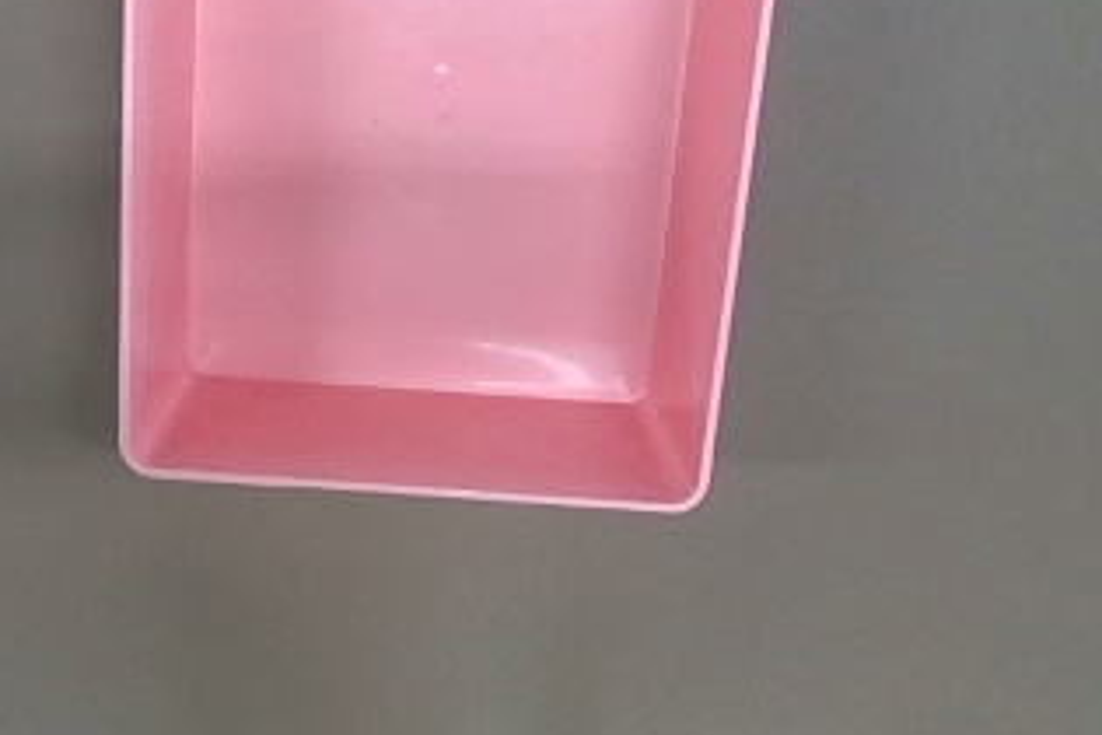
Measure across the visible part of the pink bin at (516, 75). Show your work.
True size ≈ 24.3 cm
Edge pixels: (127, 51), (756, 91)
Size in pixels = √((756 - 127)² + (91 - 51)²) = 630 px
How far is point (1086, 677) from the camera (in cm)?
67.6
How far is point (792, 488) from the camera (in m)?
0.654
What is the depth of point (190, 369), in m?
0.648
